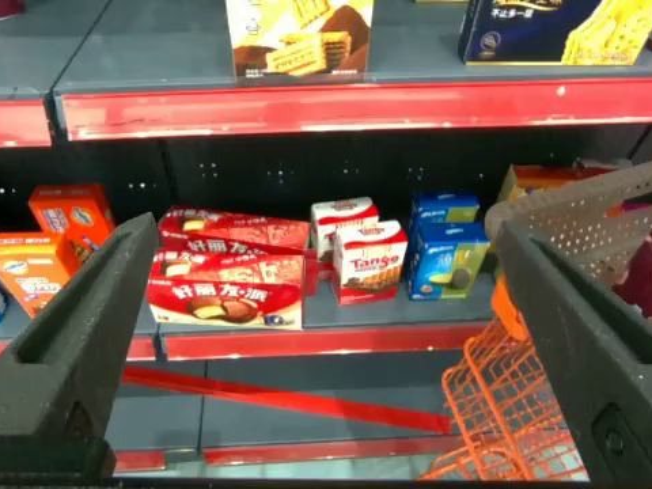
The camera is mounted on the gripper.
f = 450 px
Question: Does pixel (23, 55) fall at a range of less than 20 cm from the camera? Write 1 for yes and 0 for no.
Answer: 0

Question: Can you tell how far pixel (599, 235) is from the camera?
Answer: About 44.2 cm

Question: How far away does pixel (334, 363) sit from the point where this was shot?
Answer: About 106.5 cm

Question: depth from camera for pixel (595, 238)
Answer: About 44.2 cm

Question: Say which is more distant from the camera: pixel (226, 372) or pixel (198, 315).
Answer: Pixel (226, 372)

